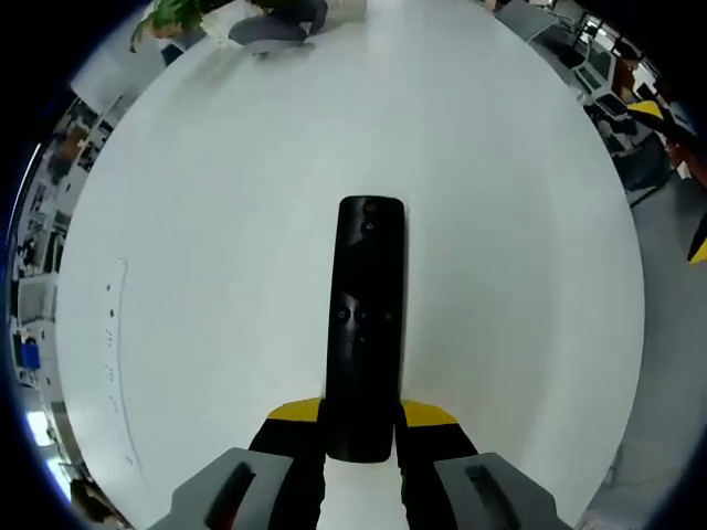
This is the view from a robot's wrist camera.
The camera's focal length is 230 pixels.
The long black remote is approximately 3.6 cm in width.
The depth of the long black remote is 10.9 cm.
